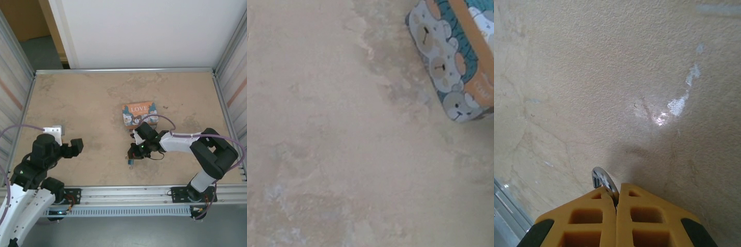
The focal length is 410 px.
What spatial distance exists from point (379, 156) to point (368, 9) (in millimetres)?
157

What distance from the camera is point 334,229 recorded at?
29.4 centimetres

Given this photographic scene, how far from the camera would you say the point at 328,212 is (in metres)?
0.30

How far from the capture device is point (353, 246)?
29.6cm

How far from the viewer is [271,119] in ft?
1.01

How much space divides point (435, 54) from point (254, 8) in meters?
0.17

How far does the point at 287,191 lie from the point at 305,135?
0.05 metres

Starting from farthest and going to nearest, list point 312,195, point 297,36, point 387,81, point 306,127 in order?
point 387,81
point 297,36
point 306,127
point 312,195

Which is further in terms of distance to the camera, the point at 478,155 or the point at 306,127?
the point at 478,155

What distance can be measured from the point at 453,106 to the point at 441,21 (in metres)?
0.08

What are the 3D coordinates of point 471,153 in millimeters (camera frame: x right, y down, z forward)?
(88, 27, 388)

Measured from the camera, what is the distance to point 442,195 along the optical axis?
35.3 centimetres

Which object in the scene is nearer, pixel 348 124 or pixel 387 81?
pixel 348 124

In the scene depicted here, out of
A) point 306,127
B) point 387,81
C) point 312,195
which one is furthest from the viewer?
point 387,81

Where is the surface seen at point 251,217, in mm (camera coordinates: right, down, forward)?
(-81, 65, 269)

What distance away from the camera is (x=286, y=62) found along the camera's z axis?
33.8 cm

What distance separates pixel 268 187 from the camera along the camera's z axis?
11.19 inches

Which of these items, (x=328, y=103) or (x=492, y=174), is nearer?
(x=328, y=103)

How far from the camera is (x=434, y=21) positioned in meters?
0.39

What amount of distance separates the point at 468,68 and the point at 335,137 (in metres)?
0.13

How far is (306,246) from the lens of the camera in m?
0.28

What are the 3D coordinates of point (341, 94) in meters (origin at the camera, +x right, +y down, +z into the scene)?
(-0.025, -0.024, 0.351)

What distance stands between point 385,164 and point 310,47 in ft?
0.40
